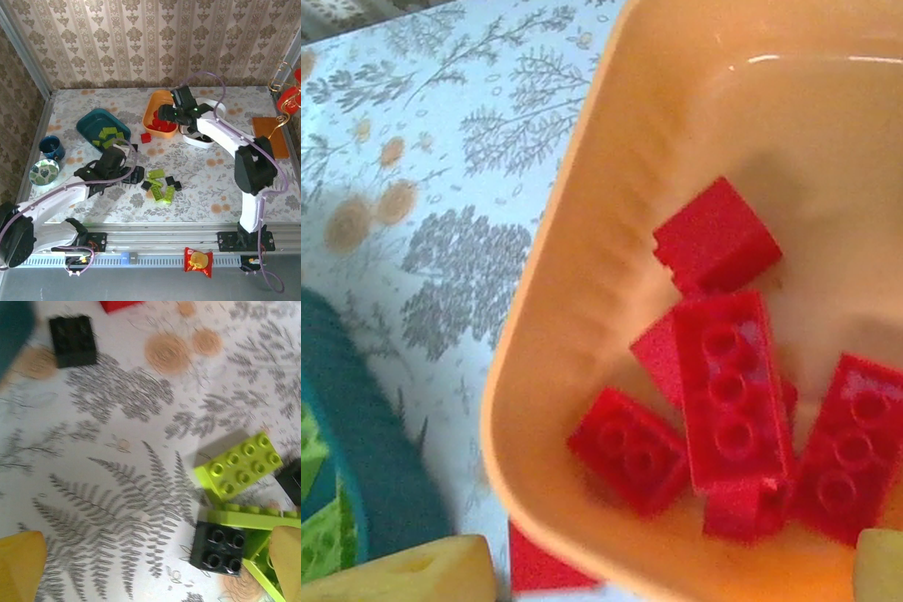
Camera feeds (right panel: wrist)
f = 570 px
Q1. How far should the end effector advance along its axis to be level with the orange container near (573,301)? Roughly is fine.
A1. 6 in from the fingertips.

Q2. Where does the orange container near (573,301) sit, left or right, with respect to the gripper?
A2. For the orange container near (573,301), it's left.

